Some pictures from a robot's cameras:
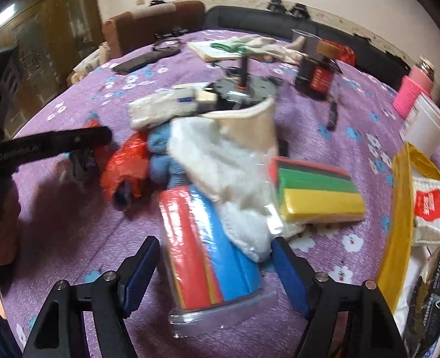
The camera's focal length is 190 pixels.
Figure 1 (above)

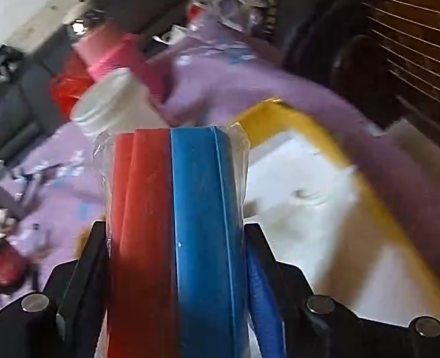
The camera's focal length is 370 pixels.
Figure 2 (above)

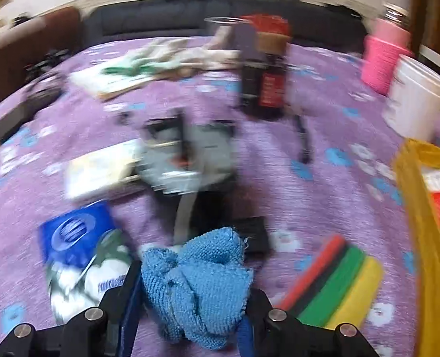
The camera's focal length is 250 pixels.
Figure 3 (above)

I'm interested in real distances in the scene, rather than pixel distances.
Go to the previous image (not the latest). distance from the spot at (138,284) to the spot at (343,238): 13.3 cm.
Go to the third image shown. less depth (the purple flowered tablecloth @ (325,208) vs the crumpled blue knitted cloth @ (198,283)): The crumpled blue knitted cloth.
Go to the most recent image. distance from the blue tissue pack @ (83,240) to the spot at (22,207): 10.6 cm.
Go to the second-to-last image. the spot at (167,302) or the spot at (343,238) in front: The spot at (167,302).
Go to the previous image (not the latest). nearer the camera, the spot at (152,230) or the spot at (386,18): The spot at (152,230).
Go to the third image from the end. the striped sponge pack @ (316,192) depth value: 11.5 cm.
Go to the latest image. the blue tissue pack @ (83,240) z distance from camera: 12.0 cm.
